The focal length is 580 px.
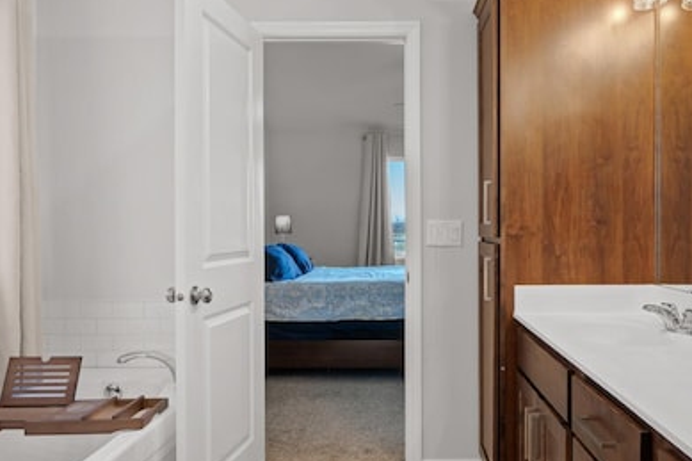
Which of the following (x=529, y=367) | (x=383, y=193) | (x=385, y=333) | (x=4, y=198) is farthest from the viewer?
(x=383, y=193)

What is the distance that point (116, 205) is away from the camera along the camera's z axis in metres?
2.78

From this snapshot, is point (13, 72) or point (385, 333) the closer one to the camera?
point (13, 72)

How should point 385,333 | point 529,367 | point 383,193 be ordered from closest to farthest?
point 529,367 → point 385,333 → point 383,193

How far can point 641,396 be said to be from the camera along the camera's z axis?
3.54 ft

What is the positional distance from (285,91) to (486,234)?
13.6 feet

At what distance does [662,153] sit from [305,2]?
1699 millimetres

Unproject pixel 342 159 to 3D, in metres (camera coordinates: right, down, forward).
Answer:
(-0.03, -0.86, 7.07)

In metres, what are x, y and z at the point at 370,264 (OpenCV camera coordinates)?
(0.31, 0.40, 6.94)

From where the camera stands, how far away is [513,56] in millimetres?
2112

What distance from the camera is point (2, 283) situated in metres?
2.40

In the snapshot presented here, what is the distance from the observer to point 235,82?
8.02 feet

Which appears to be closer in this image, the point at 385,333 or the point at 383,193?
the point at 385,333

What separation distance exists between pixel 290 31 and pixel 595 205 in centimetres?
158

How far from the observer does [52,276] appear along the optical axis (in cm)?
282

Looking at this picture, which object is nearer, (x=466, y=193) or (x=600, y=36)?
(x=600, y=36)

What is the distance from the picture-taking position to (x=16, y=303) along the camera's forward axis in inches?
95.8

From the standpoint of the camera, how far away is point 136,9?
2.76 meters

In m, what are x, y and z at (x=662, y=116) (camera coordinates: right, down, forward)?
(1.13, -0.41, 2.01)

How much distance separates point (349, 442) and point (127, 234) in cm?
151

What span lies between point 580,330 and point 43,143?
2.48 m

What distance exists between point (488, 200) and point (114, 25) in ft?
6.20

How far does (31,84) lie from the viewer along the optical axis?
8.34 feet
